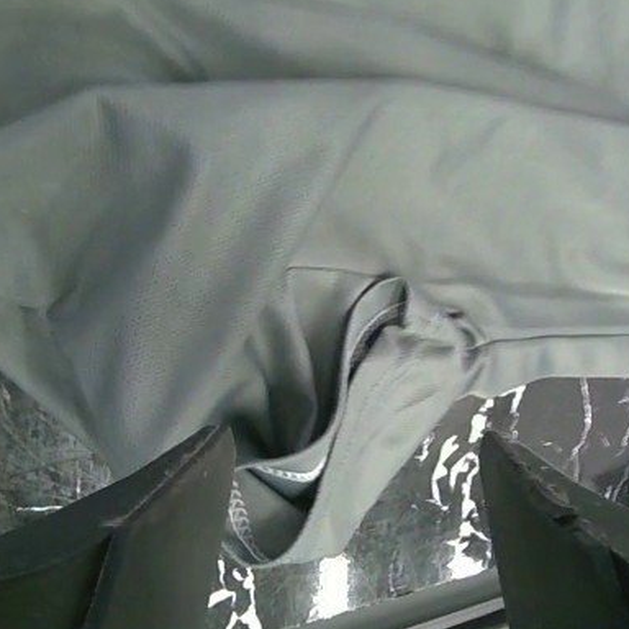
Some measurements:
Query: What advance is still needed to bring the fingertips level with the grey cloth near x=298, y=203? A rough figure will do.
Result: 0.07 metres.
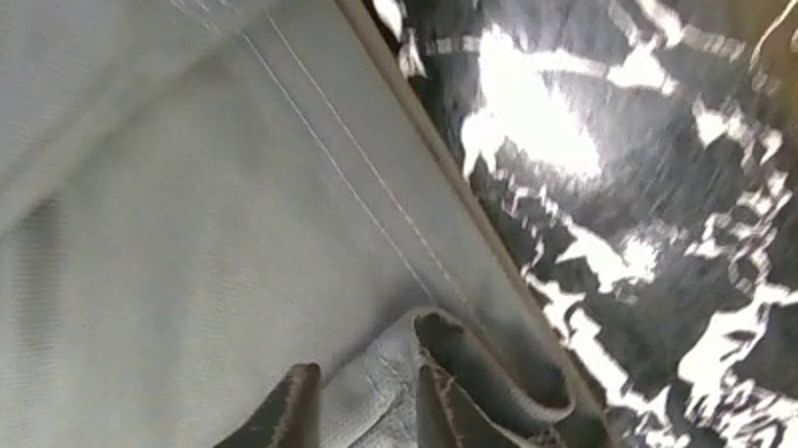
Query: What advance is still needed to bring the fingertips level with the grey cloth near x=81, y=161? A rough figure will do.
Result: 0.05 metres.
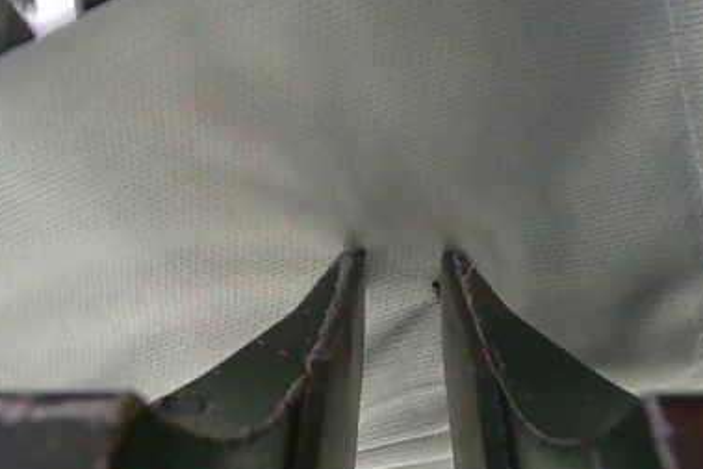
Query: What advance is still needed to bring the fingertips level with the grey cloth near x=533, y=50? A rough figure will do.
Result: 0.02 metres.
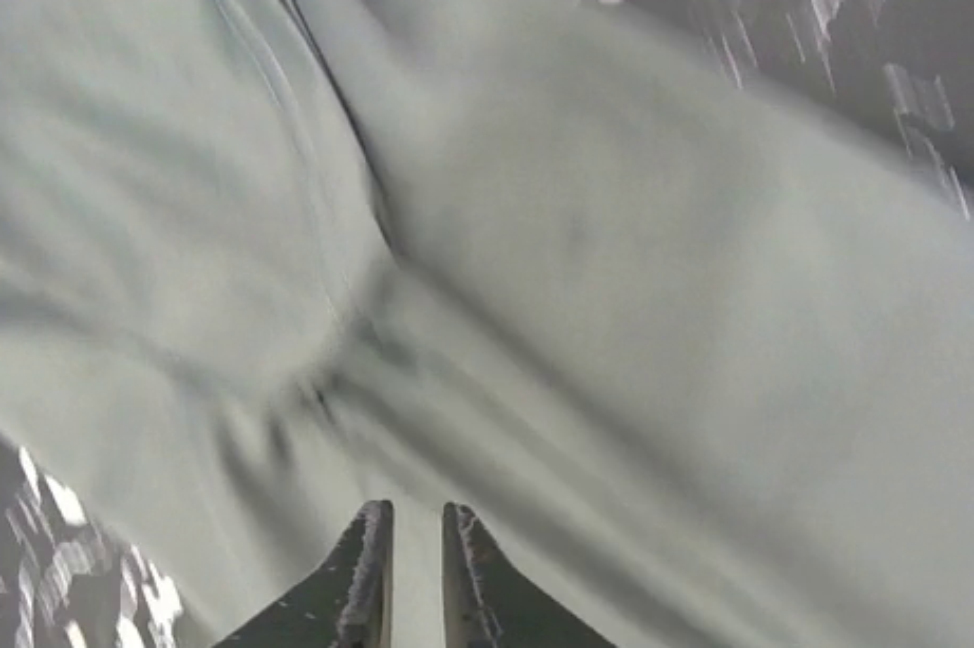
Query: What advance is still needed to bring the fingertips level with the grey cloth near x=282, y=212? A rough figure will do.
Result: 0.12 metres.
